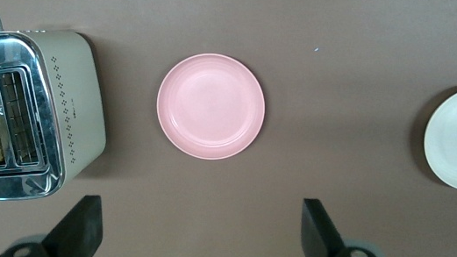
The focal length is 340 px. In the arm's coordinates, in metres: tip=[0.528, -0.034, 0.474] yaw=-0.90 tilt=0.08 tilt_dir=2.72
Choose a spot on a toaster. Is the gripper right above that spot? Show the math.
Toaster: at (39, 74)
Going straight down, the gripper lands at: (236, 90)
Gap right in the picture ≈ -0.271 m
Gap up in the picture ≈ 0.049 m
Picture right, in the arm's axes = (cos(yaw), sin(yaw)) = (cos(-0.90), sin(-0.90)) = (0.622, -0.783)
Picture up, in the arm's axes = (-sin(yaw), cos(yaw)) = (0.783, 0.622)
Move = gap right × picture right + gap up × picture up = -0.271 × (0.622, -0.783) + 0.049 × (0.783, 0.622) = (-0.130, 0.243) m
Goal = tip + move = (0.528, -0.034) + (-0.130, 0.243) = (0.398, 0.209) m
Distance to move = √((-0.130)² + 0.243²) = 0.276 m
Lined up (within 0.02 m)? 0.276 ≥ 0.02, so no
